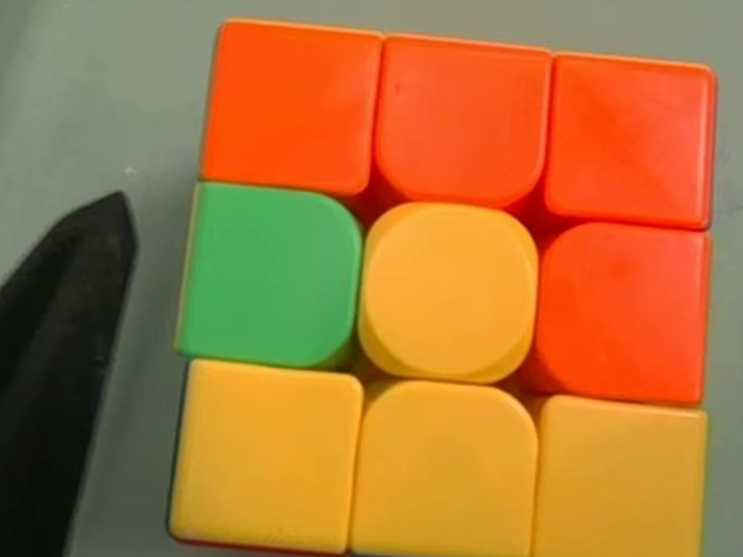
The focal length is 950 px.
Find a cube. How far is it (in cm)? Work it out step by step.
Position in the image: (446, 302)
Opposite edges: (361, 285), (537, 299)
Span in the image = √((537 − 361)² + (299 − 285)²) = 177 px
True span ≈ 1.8 cm
Distance from the camera = focal length × true span ÷ span in the image = 950 × 1.8 ÷ 177 = 9.7 cm
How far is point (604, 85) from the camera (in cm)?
10.2
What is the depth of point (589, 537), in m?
0.096
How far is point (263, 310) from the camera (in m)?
0.098
